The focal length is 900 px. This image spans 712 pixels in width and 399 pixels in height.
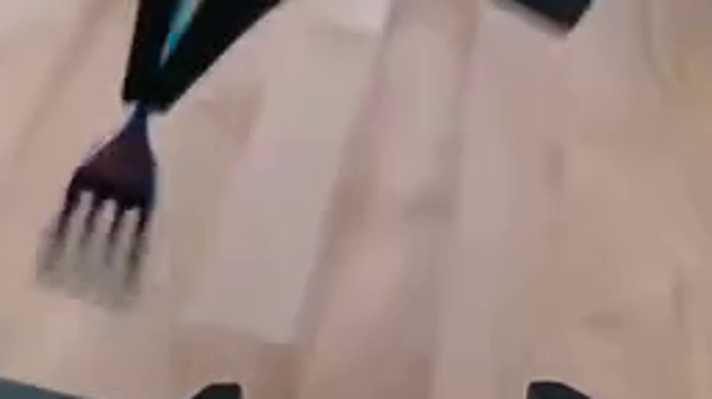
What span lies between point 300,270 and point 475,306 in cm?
6.8

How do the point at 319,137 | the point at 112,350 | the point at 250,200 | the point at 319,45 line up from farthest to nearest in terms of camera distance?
1. the point at 319,45
2. the point at 319,137
3. the point at 250,200
4. the point at 112,350

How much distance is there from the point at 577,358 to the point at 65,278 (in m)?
0.190

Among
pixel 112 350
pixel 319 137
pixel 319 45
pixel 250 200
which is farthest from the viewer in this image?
pixel 319 45

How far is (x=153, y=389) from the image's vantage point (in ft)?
0.970

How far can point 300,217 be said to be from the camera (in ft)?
1.176

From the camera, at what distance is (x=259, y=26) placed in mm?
438

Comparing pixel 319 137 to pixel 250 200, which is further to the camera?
pixel 319 137

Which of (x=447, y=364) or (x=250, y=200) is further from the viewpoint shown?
(x=250, y=200)

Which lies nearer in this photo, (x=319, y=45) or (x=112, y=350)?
(x=112, y=350)

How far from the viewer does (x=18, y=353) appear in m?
0.297

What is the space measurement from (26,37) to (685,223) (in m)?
0.303

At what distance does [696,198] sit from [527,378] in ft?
0.439

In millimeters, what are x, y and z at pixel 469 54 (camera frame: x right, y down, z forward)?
(54, -70, 447)

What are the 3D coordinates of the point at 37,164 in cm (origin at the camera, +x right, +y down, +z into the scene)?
(-12.9, -1.4, 35.7)

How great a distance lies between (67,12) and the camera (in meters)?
0.425

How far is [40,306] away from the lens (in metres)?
0.312

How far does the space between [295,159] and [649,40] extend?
21.1cm

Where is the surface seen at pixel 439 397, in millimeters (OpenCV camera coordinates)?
(28, 69, 311)

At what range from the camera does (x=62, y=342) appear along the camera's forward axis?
0.992 ft

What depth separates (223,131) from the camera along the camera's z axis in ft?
1.266

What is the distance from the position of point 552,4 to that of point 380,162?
15.7cm

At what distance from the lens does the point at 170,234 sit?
343mm
